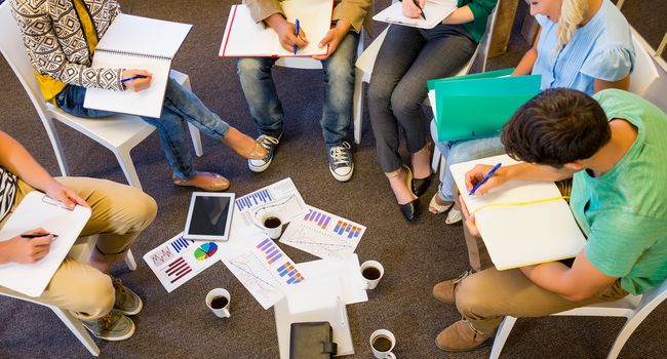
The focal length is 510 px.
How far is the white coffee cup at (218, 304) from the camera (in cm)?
199.3
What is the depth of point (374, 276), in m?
2.020
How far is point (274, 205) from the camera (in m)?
2.383
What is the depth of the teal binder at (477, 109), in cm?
176.8
